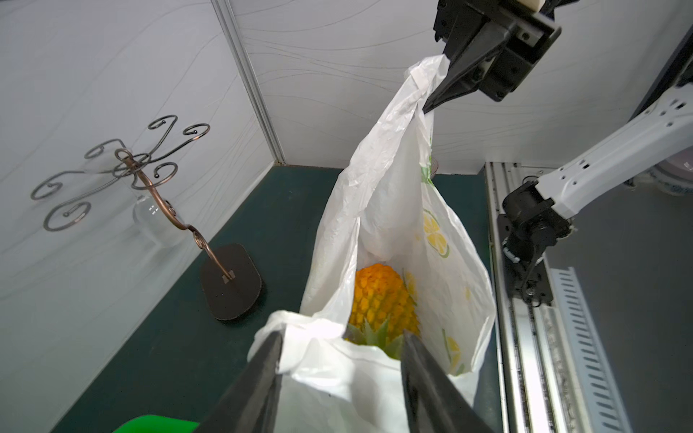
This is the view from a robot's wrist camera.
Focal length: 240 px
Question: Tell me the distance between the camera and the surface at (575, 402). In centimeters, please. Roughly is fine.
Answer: 34cm

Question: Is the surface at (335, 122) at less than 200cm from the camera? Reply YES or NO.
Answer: YES

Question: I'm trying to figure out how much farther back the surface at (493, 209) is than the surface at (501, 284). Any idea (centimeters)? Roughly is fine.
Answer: 13cm

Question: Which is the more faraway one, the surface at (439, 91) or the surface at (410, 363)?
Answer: The surface at (439, 91)

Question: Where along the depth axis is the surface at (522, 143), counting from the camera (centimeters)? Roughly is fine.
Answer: 65cm

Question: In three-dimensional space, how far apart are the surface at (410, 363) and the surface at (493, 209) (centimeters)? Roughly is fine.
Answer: 61cm

